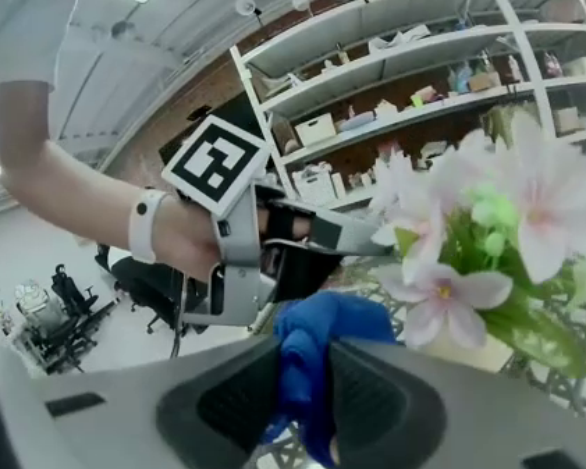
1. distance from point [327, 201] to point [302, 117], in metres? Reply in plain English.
Straight line: 0.98m.
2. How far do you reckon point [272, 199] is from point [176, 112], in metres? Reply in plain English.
Best guess: 3.10m.
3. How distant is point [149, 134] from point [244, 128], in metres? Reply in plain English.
approx 2.03m
